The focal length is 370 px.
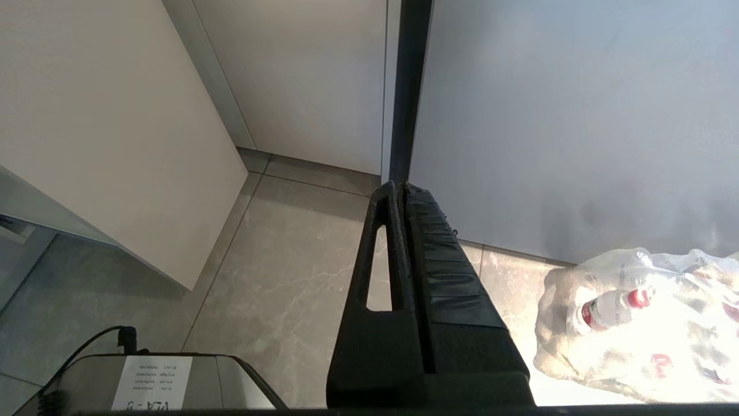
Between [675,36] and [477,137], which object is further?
[477,137]

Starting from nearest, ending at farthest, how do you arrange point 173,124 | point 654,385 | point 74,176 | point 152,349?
point 74,176 < point 173,124 < point 654,385 < point 152,349

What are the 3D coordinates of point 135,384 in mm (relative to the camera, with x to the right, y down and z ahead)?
(-333, 253, 540)

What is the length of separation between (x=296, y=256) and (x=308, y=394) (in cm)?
30.3

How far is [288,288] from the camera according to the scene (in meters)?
0.869

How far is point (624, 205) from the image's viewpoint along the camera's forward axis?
61.2 cm

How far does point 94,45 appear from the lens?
0.437m

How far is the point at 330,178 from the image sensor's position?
97.0 cm

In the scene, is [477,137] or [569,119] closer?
[569,119]

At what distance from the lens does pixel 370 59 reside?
59.3 cm

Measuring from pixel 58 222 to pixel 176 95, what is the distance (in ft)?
1.287

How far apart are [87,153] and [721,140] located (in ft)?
2.565

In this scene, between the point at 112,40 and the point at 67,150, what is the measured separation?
0.147 meters

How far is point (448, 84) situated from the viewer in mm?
491

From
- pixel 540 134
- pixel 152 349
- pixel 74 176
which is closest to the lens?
pixel 74 176

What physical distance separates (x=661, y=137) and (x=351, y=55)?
44.9 centimetres

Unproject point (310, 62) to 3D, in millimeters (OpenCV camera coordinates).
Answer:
(-93, -251, 631)

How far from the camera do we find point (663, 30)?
35.7cm

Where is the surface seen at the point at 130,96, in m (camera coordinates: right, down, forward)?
(-0.320, -0.154, 0.505)

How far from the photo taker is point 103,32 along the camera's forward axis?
0.445m

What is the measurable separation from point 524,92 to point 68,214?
1.966ft

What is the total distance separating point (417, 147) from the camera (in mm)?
632
